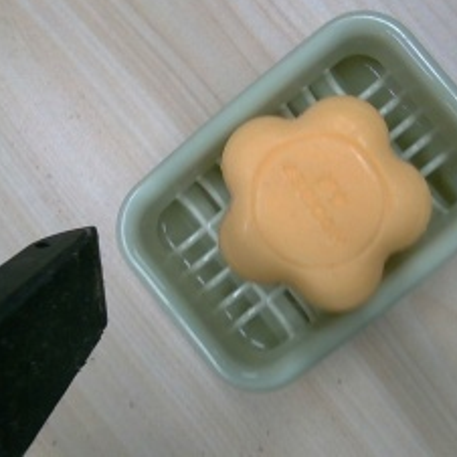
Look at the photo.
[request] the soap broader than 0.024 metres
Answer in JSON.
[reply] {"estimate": true}
